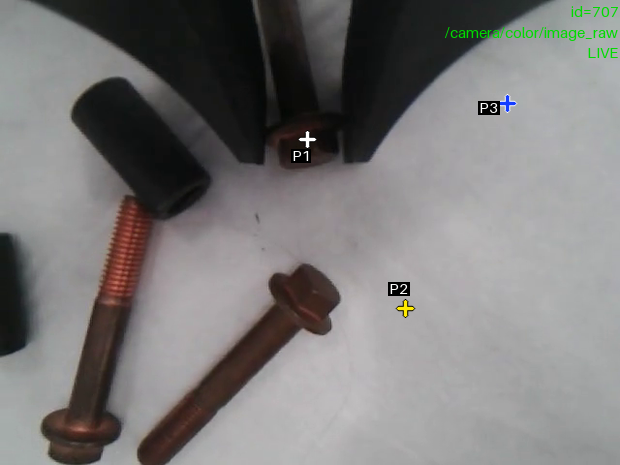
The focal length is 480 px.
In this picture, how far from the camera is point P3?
Maybe 12.0 centimeters.

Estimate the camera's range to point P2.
About 12.7 centimeters.

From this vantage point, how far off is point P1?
I'd say 10.9 centimeters.

